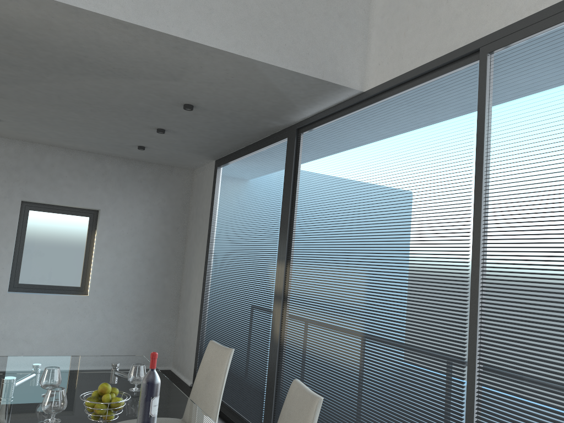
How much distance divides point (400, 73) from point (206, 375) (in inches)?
86.2

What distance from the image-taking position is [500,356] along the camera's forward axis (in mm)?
2157

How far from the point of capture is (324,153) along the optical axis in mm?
3784

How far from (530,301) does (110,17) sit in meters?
2.49

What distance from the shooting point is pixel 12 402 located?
224 centimetres

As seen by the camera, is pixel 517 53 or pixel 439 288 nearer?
pixel 517 53

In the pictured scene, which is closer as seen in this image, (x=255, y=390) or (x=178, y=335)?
(x=255, y=390)

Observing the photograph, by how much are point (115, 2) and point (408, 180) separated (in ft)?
6.22

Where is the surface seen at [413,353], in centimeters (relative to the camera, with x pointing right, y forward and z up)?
(71, 262, -76)

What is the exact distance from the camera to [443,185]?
8.63 ft

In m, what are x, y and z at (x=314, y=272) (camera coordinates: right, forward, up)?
(0.25, 3.68, -0.46)

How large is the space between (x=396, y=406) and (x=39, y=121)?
168 inches

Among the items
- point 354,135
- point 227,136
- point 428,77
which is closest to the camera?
point 428,77

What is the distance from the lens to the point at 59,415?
6.95 ft

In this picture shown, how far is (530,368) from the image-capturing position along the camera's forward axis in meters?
2.02

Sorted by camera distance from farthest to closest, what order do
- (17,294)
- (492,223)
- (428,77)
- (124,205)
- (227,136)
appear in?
1. (124,205)
2. (17,294)
3. (227,136)
4. (428,77)
5. (492,223)

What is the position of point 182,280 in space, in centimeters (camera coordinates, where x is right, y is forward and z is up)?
(-134, 659, -93)

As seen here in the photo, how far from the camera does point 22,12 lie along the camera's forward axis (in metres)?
2.65

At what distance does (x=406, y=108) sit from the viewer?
2.99 metres

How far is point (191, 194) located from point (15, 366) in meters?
4.03

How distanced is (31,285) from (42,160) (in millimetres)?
1534

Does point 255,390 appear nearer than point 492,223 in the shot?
No

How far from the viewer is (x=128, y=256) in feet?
20.8
